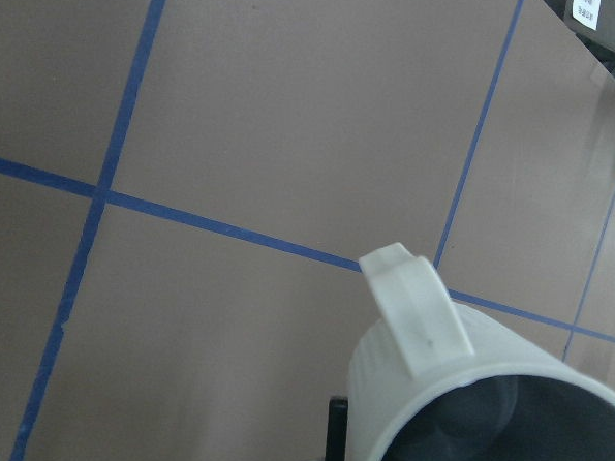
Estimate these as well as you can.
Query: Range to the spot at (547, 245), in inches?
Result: About 28.7 in from the camera.
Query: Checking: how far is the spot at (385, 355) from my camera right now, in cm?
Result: Its depth is about 16.6 cm.
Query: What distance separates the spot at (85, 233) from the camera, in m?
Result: Close to 0.359 m.
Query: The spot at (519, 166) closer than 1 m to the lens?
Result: yes
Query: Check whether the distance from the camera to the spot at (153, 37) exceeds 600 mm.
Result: no
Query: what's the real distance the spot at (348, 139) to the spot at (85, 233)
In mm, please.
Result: They're about 259 mm apart.
